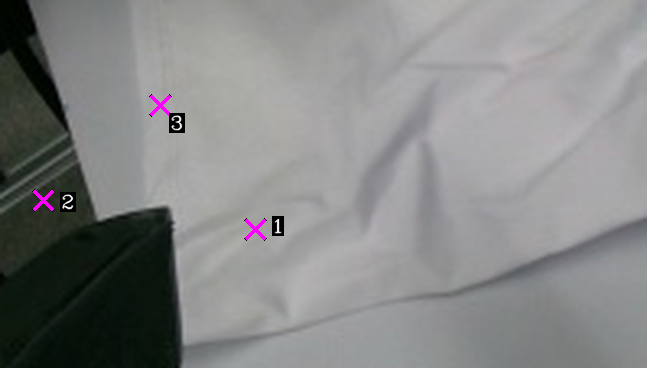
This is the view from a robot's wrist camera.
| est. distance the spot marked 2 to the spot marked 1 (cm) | 114.0 |
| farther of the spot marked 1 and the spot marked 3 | spot marked 3 |
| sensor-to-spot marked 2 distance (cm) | 127.9 |
